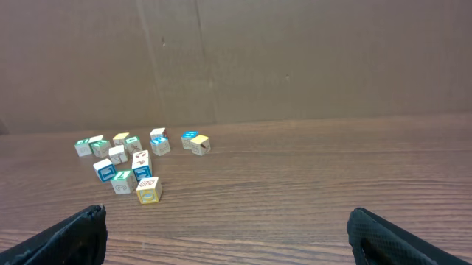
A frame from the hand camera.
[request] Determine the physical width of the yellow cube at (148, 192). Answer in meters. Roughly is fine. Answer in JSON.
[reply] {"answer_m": 0.04}
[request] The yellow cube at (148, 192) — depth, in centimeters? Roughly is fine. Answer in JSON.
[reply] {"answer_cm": 38}
